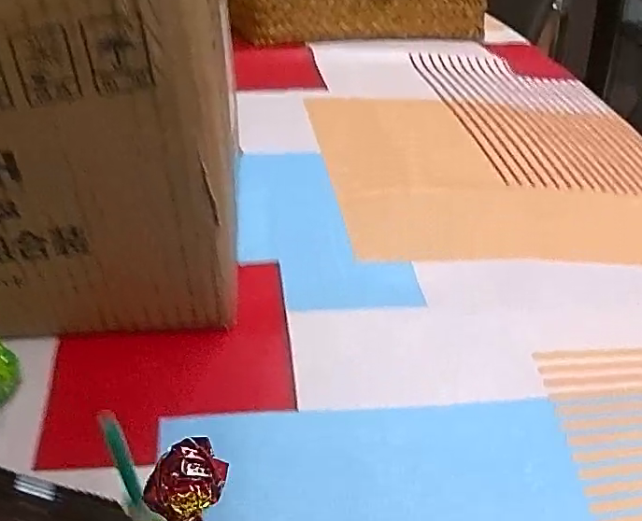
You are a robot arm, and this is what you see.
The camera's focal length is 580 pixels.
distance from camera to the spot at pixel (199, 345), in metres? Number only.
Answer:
0.223
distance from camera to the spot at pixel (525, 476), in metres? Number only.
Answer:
0.185
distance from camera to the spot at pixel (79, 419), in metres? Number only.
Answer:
0.192
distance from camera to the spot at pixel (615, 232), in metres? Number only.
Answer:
0.308
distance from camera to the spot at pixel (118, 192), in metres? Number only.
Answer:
0.178
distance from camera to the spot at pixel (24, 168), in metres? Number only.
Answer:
0.167
